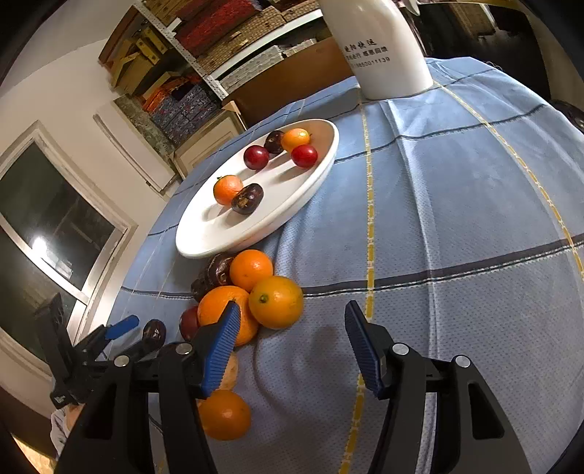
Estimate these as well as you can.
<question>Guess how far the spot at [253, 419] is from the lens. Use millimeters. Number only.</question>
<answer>119</answer>
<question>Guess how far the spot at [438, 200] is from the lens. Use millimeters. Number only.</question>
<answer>144</answer>
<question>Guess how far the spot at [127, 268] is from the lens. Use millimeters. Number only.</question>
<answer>1097</answer>
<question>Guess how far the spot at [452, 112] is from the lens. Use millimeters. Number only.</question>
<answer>189</answer>
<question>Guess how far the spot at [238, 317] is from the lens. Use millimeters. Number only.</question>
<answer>115</answer>
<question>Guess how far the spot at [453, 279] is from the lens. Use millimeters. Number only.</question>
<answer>108</answer>
